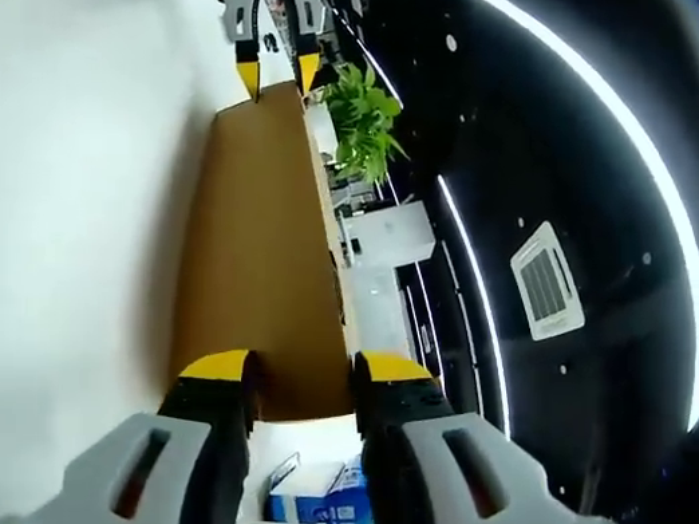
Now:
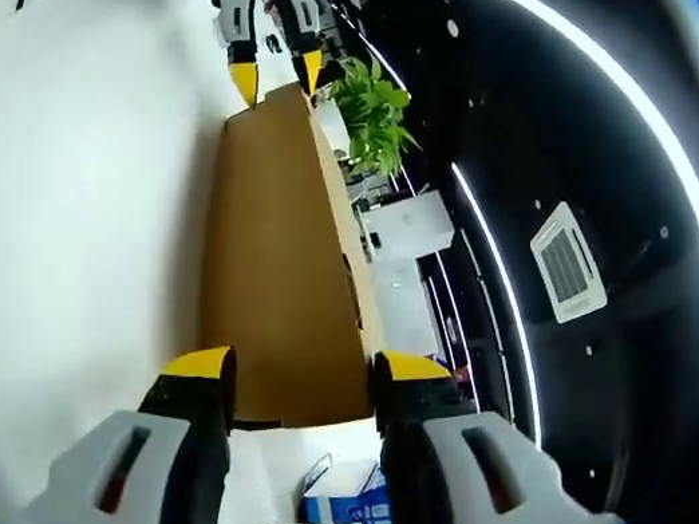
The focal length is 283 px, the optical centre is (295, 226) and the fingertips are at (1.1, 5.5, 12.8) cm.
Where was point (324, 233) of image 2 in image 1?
[312, 229]
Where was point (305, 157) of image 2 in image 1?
[298, 153]
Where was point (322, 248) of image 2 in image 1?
[308, 244]
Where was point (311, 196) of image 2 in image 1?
[301, 191]
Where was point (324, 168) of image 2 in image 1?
[315, 165]
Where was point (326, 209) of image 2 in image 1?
[315, 206]
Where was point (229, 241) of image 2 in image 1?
[208, 236]
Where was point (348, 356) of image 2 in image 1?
[329, 353]
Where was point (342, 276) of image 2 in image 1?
[327, 273]
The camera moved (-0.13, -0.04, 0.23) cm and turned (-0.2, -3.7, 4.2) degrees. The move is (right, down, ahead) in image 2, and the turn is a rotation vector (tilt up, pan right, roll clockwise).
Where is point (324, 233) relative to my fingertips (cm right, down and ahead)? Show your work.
Match in image 1: (312, 229)
Lens distortion: small
Without the rotation = (312, 229) rotated by (0.2, 3.7, -4.2) degrees = (331, 226)
Disparity in x = 331 - 324 = 7 px, too small to triangulate
Estimated depth: about 15.3 cm
Right of the camera = (x - centre x) * depth / focal length = (324 - 295) * 15.3 / 283 = 1.6 cm
Down from the camera = (y - centre y) * depth / focal length = (233 - 226) * 15.3 / 283 = 0.4 cm
From the fingertips = (right, down, depth) - fingertips = (1.6, 0.4, 15.3) - (1.1, 5.5, 12.8) = (0.5, -5.1, 2.5) cm
Would closing now pinch that exact spot? no
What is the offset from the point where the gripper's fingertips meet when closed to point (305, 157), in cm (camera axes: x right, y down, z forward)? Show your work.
Match in image 1: (298, 153)
Lens distortion: small
Without the rotation = (298, 153) rotated by (0.2, 3.7, -4.2) degrees = (311, 151)
Disparity in x = 311 - 305 = 6 px, too small to triangulate
Estimated depth: about 19.4 cm
Right of the camera = (x - centre x) * depth / focal length = (305 - 295) * 19.4 / 283 = 0.7 cm
Down from the camera = (y - centre y) * depth / focal length = (157 - 226) * 19.4 / 283 = -4.7 cm
From the fingertips = (right, down, depth) - fingertips = (0.7, -4.7, 19.4) - (1.1, 5.5, 12.8) = (-0.4, -10.2, 6.6) cm
Would closing now pinch that exact spot? no
